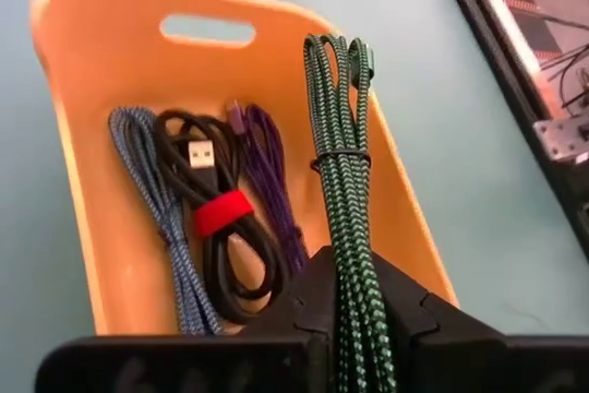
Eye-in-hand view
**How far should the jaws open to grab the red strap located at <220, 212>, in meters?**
0.015

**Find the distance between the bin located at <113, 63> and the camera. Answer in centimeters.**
16.9

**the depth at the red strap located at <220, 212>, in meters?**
0.184

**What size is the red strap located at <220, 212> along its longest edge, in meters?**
0.031

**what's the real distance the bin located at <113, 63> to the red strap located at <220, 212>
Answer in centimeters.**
8.8

